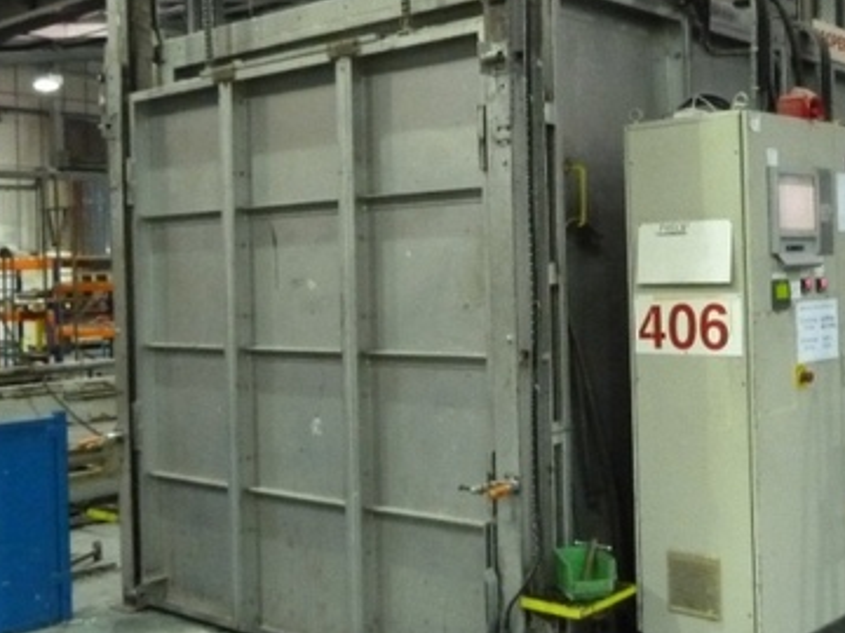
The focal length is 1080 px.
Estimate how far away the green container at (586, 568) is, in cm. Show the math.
Edge pixels: (554, 572), (618, 572)
True span ≈ 22.7 cm
Apparent span = 618 - 554 = 64 px
Distance from the camera = focal length * true span / apparent span = 1080 * 22.7 / 64 = 383.1 cm
